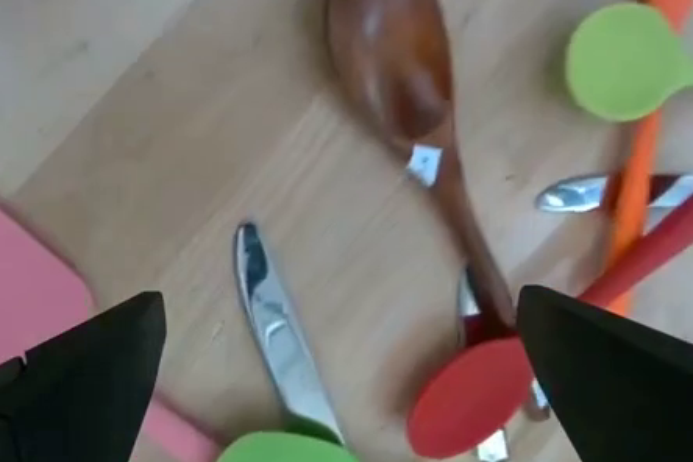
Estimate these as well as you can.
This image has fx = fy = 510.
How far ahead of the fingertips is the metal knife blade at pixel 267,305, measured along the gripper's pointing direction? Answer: 5.7 centimetres
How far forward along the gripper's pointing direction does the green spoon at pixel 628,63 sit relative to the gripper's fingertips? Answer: 11.0 centimetres
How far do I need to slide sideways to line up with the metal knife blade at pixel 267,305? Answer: 1.8 centimetres left
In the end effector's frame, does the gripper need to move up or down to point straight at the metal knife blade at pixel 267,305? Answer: down
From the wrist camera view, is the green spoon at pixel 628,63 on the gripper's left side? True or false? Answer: false
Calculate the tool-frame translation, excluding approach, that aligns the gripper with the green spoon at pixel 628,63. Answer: 12.2 centimetres right, 4.5 centimetres up
